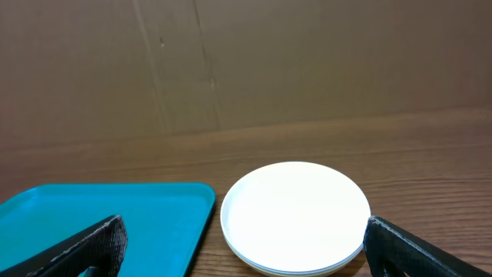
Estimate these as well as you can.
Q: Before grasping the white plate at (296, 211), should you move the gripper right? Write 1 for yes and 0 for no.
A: 1
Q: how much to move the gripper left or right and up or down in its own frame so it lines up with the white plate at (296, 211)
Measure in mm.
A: right 72 mm; down 168 mm
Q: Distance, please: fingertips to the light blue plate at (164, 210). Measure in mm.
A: ~332 mm
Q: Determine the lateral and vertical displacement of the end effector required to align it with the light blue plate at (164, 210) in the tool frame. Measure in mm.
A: left 126 mm; down 196 mm
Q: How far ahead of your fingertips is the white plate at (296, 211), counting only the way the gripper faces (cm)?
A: ~20.4 cm
